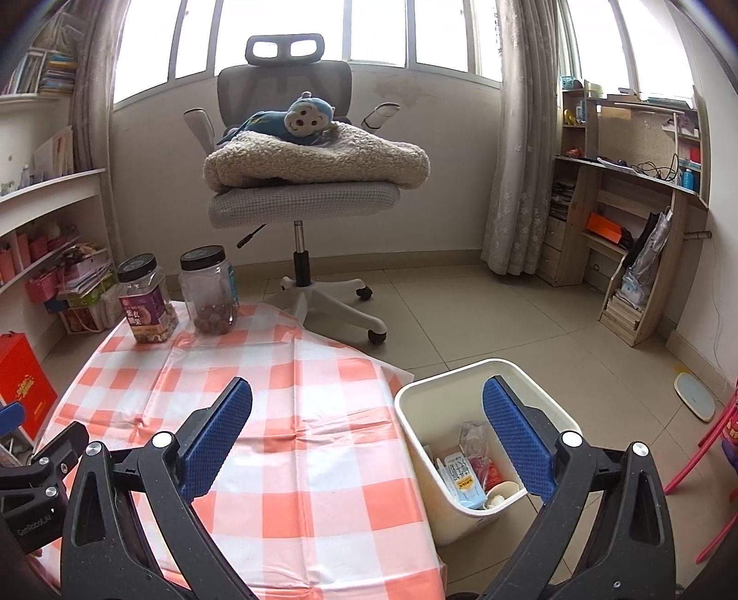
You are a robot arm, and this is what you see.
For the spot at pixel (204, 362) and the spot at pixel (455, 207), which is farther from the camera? Probably the spot at pixel (455, 207).
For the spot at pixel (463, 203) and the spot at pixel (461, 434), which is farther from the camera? Probably the spot at pixel (463, 203).
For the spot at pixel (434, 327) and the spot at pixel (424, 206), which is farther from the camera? Probably the spot at pixel (424, 206).
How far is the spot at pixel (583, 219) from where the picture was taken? It's 117.9 centimeters away.
